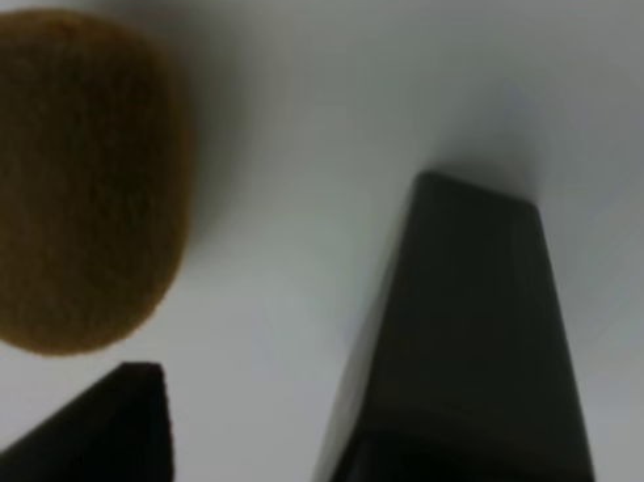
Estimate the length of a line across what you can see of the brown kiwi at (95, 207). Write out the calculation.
Real size ≈ 7.1 cm
Edges: (95, 17), (95, 349)
Apparent size = 349 - 17 = 332 px
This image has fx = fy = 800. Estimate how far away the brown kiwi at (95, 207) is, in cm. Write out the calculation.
Depth = focal length * real size / apparent size = 800 * 7.1 / 332 = 17.1 cm
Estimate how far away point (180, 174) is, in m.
0.173
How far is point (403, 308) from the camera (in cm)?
13.3
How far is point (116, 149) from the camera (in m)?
0.159
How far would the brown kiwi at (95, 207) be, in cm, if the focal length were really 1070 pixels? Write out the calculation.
Depth = focal length * real size / apparent size = 1070 * 7.1 / 332 = 22.9 cm
